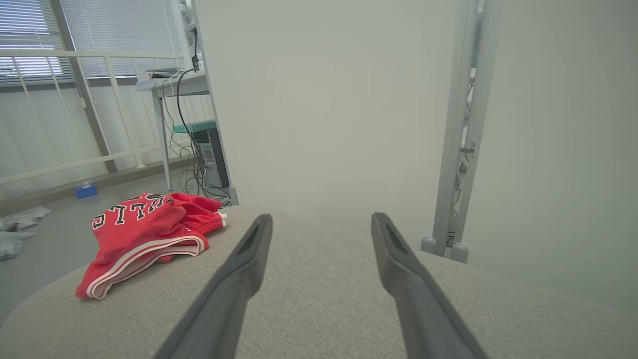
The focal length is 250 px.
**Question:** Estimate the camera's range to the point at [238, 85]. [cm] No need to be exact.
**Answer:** ~94 cm

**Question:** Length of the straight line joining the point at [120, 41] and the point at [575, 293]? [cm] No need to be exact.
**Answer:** ~333 cm

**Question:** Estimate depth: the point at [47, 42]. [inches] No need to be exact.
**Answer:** ~76 in

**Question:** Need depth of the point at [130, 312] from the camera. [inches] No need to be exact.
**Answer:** ~12 in

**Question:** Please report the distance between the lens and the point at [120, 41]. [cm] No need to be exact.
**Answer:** ~225 cm

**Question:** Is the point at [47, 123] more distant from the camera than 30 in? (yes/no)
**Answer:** yes

